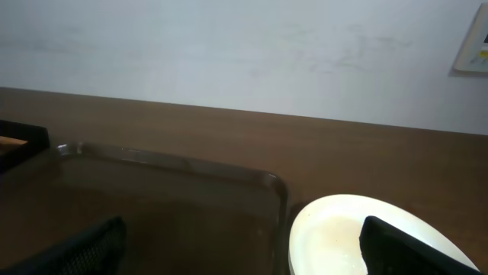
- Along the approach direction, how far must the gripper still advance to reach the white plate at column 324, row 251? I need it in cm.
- 13.1 centimetres
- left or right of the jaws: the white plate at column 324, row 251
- right
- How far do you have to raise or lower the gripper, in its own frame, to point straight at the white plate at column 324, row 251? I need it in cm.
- down: 16.6 centimetres
